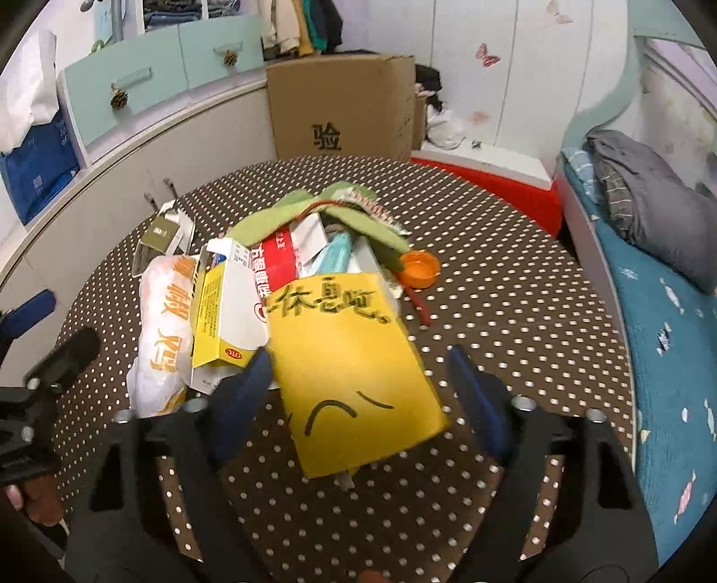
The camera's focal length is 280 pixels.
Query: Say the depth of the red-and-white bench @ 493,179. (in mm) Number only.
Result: 1063
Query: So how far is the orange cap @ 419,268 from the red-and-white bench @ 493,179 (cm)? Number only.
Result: 110.4
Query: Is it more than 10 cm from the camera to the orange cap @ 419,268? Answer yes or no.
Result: Yes
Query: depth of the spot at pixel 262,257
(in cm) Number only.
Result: 18.2
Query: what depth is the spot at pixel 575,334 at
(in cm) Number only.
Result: 16.4
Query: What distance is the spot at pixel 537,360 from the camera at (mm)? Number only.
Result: 155
